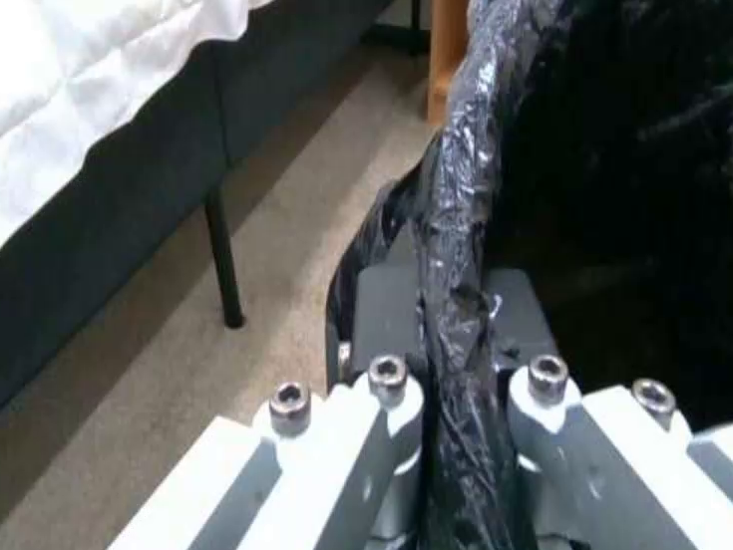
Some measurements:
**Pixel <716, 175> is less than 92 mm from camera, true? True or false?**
False

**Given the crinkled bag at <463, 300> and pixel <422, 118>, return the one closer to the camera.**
The crinkled bag at <463, 300>

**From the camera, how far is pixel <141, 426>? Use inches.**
Roughly 23.8 in

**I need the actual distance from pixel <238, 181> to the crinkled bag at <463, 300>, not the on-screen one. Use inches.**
Roughly 35.9 in

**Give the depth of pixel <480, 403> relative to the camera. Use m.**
Roughly 0.088 m

